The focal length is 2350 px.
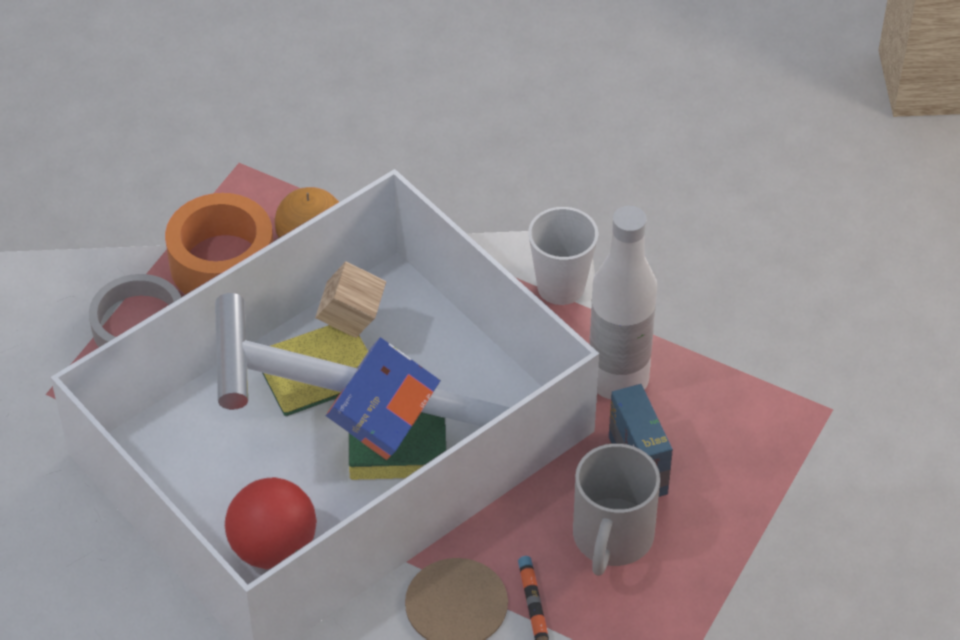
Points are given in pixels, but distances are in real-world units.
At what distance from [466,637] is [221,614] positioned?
0.22m

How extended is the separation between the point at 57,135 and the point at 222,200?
128.9cm

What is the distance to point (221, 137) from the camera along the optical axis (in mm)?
3585

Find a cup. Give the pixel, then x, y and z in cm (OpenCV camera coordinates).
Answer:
(562,253), at (8.3, -6.7, 235.6)

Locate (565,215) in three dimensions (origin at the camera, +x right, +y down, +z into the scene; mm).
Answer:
(84, -103, 2321)

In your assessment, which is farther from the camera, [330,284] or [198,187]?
[198,187]

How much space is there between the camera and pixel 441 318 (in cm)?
233.0

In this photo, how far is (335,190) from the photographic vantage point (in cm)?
351.5

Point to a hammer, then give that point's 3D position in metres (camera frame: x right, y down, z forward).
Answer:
[307, 369], at (-0.156, 0.045, 2.127)

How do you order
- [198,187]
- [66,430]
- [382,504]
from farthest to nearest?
[198,187] → [66,430] → [382,504]

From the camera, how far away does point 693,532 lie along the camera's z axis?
2172mm

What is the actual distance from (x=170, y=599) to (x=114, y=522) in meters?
0.10

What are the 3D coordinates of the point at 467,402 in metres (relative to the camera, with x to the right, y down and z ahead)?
(-0.012, 0.077, 2.203)

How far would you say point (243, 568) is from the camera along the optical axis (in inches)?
84.43

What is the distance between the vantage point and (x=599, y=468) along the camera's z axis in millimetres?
2149

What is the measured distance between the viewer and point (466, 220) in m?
3.48

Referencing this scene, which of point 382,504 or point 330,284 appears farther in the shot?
point 330,284

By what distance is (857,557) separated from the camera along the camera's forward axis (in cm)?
310.1

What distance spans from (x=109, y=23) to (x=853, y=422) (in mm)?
1359
